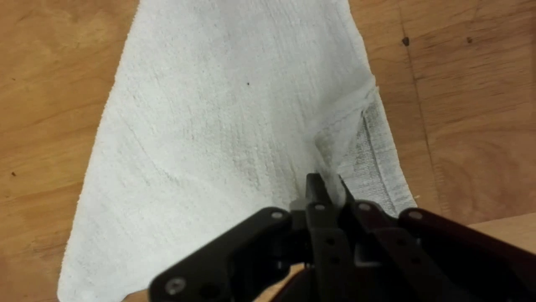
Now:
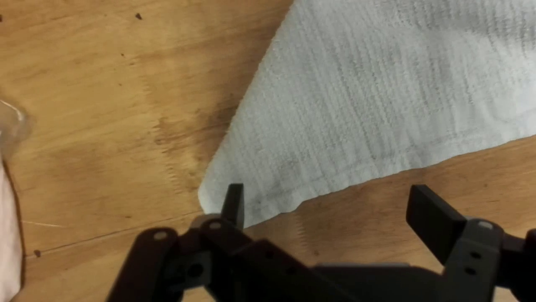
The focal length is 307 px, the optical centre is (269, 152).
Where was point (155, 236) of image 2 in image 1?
on the gripper
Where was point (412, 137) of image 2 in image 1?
hidden
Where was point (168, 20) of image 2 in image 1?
[30, 177]
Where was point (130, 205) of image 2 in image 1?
[25, 288]
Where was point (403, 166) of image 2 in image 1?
hidden
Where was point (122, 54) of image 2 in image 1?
[7, 196]
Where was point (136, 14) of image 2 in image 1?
[12, 173]
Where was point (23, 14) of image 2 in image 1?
out of view
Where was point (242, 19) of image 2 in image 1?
[75, 177]
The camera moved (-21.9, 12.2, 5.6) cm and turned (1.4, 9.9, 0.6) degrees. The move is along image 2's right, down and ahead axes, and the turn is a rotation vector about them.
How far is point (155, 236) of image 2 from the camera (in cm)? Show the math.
Same point in image 1: it moves with the camera, so can't triangulate
Estimated depth ≈ 10.5 cm
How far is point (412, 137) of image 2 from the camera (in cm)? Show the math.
Same point in image 1: hidden, so can't triangulate
Estimated depth ≈ 21.9 cm
